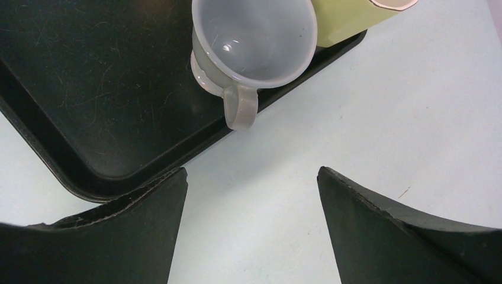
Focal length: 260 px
Would the hand remain short of the tray @ (107,106) following a 4 cm forward move along its axis?

yes

Is the gripper currently to the right of the tray @ (107,106), so that it must move left?

yes

